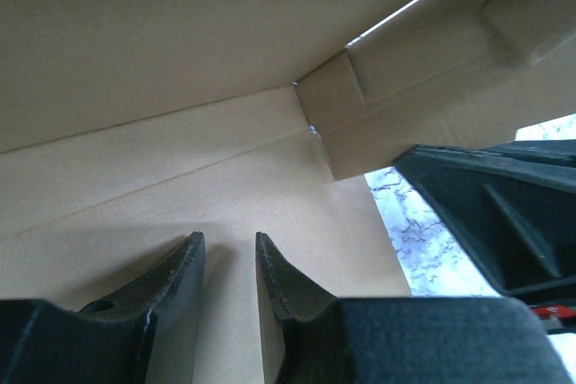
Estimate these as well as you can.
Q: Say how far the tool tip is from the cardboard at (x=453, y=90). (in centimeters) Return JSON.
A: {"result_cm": 11}
